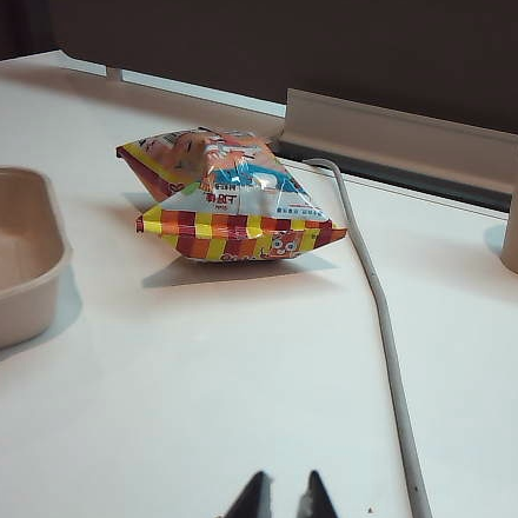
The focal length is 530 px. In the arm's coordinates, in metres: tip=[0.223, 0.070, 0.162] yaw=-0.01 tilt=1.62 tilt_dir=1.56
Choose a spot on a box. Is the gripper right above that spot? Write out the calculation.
Box: pixel (2, 300)
Where the gripper would land: below the image
Error right in the image ≈ -0.164 m
Error up in the image ≈ 0.174 m
Image right, in the arm's axes = (cos(yaw), sin(yaw)) = (cos(-0.01), sin(-0.01)) = (1.000, -0.010)
Image up, in the arm's axes = (-sin(yaw), cos(yaw)) = (0.010, 1.000)
Move = error right × image right + error up × image up = -0.164 × (1.000, -0.010) + 0.174 × (0.010, 1.000) = (-0.162, 0.176) m
Goal = tip + move = (0.223, 0.070) + (-0.162, 0.176) = (0.061, 0.246) m
Distance to move = √((-0.162)² + 0.176²) = 0.239 m
Lined up (within 0.02 m)? 0.239 ≥ 0.02, so no
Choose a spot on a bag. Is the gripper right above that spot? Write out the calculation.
Bag: pixel (232, 200)
Where the gripper would land: below the image
Error right in the image ≈ -0.063 m
Error up in the image ≈ 0.279 m
Image right, in the arm's axes = (cos(yaw), sin(yaw)) = (cos(-0.01), sin(-0.01)) = (1.000, -0.010)
Image up, in the arm's axes = (-sin(yaw), cos(yaw)) = (0.010, 1.000)
Move = error right × image right + error up × image up = -0.063 × (1.000, -0.010) + 0.279 × (0.010, 1.000) = (-0.060, 0.280) m
Goal = tip + move = (0.223, 0.070) + (-0.060, 0.280) = (0.163, 0.350) m
Distance to move = √((-0.060)² + 0.280²) = 0.286 m
Lined up (within 0.02 m)? 0.286 ≥ 0.02, so no
